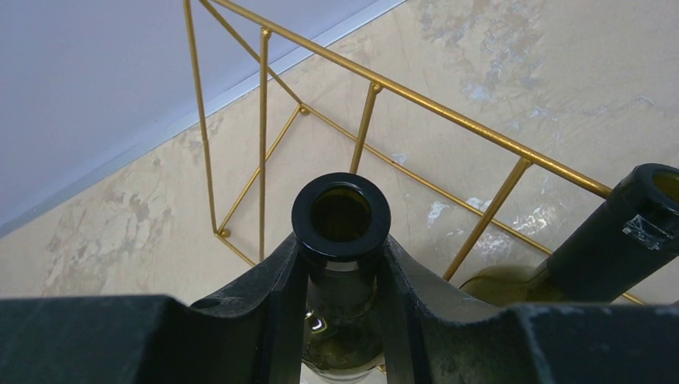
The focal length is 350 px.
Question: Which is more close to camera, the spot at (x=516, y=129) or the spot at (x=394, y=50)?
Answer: the spot at (x=516, y=129)

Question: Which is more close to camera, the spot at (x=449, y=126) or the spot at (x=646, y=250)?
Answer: the spot at (x=646, y=250)

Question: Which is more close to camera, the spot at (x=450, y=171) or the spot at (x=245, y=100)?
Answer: the spot at (x=450, y=171)

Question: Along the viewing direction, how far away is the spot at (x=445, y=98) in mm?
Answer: 385 mm

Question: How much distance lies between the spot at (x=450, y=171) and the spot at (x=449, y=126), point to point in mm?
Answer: 51 mm

